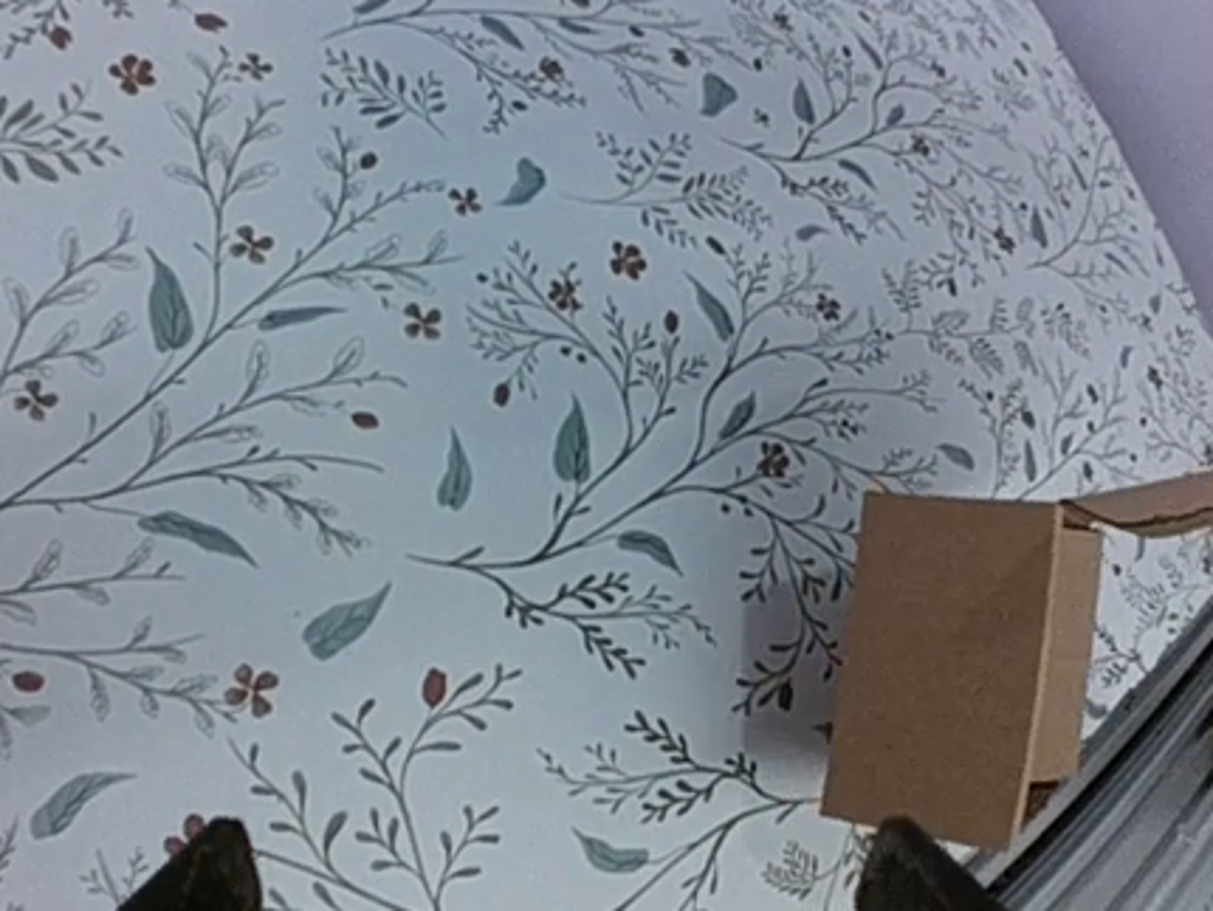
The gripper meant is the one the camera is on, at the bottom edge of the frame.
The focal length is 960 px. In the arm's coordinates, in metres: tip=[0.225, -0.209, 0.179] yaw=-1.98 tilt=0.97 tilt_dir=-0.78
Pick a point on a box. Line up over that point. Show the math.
Box: pixel (963, 664)
Where the gripper would land: (258, 822)
Gap right in the picture ≈ 0.178 m
Gap up in the picture ≈ 0.044 m
Picture right, in the arm's axes = (cos(yaw), sin(yaw)) = (cos(-1.98), sin(-1.98)) = (-0.398, -0.917)
Picture up, in the arm's axes = (-sin(yaw), cos(yaw)) = (0.917, -0.398)
Move = gap right · picture right + gap up · picture up = 0.178 · (-0.398, -0.917) + 0.044 · (0.917, -0.398) = (-0.030, -0.181) m
Goal = tip + move = (0.225, -0.209) + (-0.030, -0.181) = (0.195, -0.390) m
Length of the move = √((-0.030)² + (-0.181)²) = 0.183 m
Lined up before the move (within 0.02 m)? 0.183 ≥ 0.02, so no
